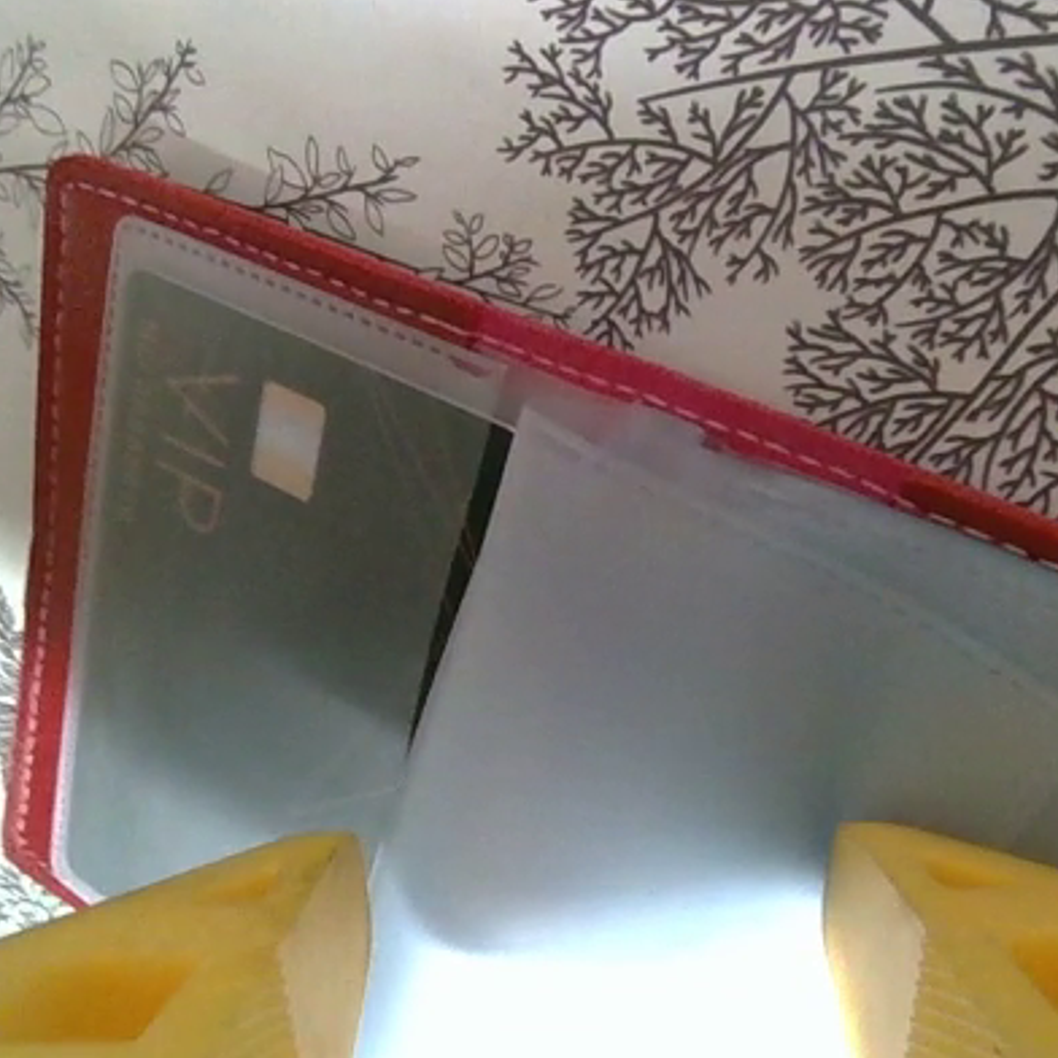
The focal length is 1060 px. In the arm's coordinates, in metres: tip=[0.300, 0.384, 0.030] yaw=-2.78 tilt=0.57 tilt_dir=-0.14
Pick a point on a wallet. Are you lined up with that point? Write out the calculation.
Wallet: pixel (408, 568)
Where the gripper would land: (646, 829)
Error right in the image: about -0.025 m
Error up in the image: about 0.023 m
Image right, in the arm's axes = (cos(yaw), sin(yaw)) = (cos(-2.78), sin(-2.78)) = (-0.935, -0.354)
Image up, in the arm's axes = (-sin(yaw), cos(yaw)) = (0.354, -0.935)
Move = error right * image right + error up * image up = -0.025 * (-0.935, -0.354) + 0.023 * (0.354, -0.935) = (0.032, -0.013) m
New position = tip + move = (0.300, 0.384) + (0.032, -0.013) = (0.332, 0.371) m
Length of the move = sqrt(0.032^2 + (-0.013)^2) = 0.035 m
Lined up (within 0.02 m)? 0.035 >= 0.02, so no
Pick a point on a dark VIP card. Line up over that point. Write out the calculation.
Dark VIP card: pixel (295, 500)
Where the gripper would land: (646, 829)
Error right in the image: about -0.039 m
Error up in the image: about 0.029 m
Image right, in the arm's axes = (cos(yaw), sin(yaw)) = (cos(-2.78), sin(-2.78)) = (-0.935, -0.354)
Image up, in the arm's axes = (-sin(yaw), cos(yaw)) = (0.354, -0.935)
Move = error right * image right + error up * image up = -0.039 * (-0.935, -0.354) + 0.029 * (0.354, -0.935) = (0.047, -0.013) m
New position = tip + move = (0.300, 0.384) + (0.047, -0.013) = (0.347, 0.371) m
Length of the move = sqrt(0.047^2 + (-0.013)^2) = 0.049 m
Lined up already (within 0.02 m)? 0.049 >= 0.02, so no
